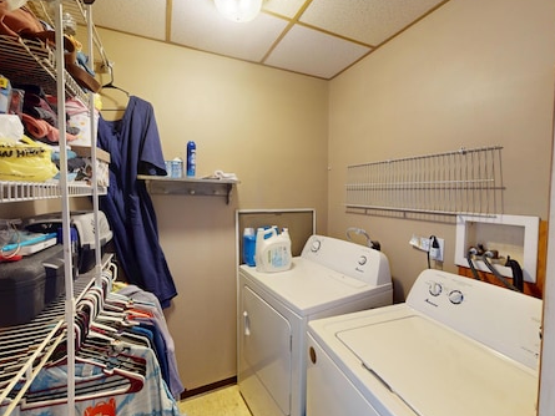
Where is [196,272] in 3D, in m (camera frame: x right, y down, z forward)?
(-0.60, 0.48, 2.06)

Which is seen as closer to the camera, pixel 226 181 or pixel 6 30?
pixel 6 30

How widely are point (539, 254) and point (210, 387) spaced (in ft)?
7.33

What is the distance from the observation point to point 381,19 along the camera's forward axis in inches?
62.3

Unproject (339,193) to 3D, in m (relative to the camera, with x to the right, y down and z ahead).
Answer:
(0.55, -0.12, 2.33)

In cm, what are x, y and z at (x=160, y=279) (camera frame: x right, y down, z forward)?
(-76, 47, 180)

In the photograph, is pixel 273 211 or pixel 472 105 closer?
pixel 472 105

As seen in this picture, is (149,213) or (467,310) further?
(149,213)

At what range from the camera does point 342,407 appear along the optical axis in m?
0.97

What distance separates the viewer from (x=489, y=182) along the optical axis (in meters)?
1.25

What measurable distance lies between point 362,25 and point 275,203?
137 cm

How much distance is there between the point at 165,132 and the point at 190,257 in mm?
914

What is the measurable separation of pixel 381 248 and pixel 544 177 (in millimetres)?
968

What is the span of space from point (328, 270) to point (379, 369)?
0.97m

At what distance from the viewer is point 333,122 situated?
94.3 inches

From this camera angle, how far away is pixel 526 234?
111 cm

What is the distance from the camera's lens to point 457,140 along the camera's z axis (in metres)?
1.39

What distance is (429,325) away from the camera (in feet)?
3.95

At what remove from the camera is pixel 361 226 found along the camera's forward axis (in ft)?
6.78

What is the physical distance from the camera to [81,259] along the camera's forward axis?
1058 millimetres

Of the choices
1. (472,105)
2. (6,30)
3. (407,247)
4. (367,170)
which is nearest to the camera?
(6,30)

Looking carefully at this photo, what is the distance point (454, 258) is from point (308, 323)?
0.83m

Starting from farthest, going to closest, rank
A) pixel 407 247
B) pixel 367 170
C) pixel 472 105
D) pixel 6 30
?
pixel 367 170
pixel 407 247
pixel 472 105
pixel 6 30
